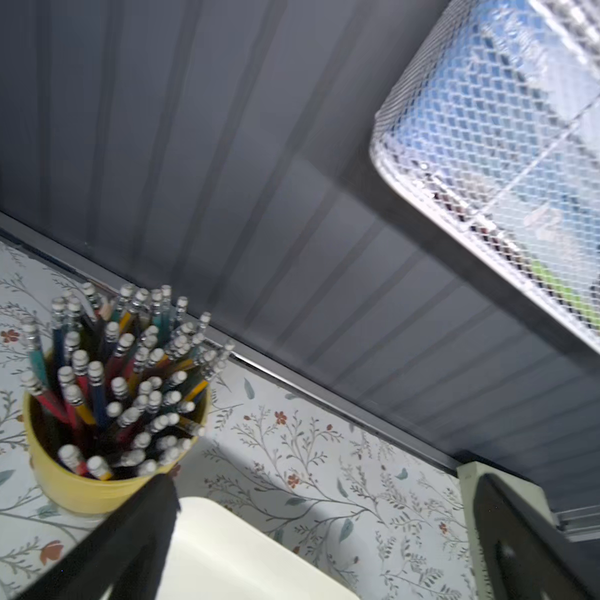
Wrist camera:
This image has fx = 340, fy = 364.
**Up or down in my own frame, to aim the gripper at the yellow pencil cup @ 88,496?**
down

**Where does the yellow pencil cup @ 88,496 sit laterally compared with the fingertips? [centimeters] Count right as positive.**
-15.7

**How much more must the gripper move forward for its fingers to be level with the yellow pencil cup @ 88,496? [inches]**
3.3

